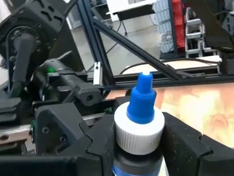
Find the distance between the white collar located at (137, 132) and the surface at (205, 6). Answer in a sentence. Answer: The direct distance between the white collar located at (137, 132) and the surface at (205, 6) works out to 35.7 centimeters.
Am I right that the white collar located at (137, 132) is closer to the camera than the surface at (23, 75), or not? (Y/N) Answer: Y
i need the depth for the surface at (205, 6)
Answer in a sentence. Answer: The camera sees the surface at (205, 6) at a depth of 34.3 centimeters.
For the surface at (161, 1) and the surface at (227, 47), whose distance to the camera is larger? Answer in a sentence. Answer: Comparing how far the surface at (161, 1) and the surface at (227, 47) are from the camera, the farther is the surface at (161, 1).
Can you tell me whether the surface at (121, 10) or the surface at (173, 37) is closer to the camera? Answer in a sentence. Answer: Out of the surface at (121, 10) and the surface at (173, 37), closest to the camera is the surface at (173, 37).
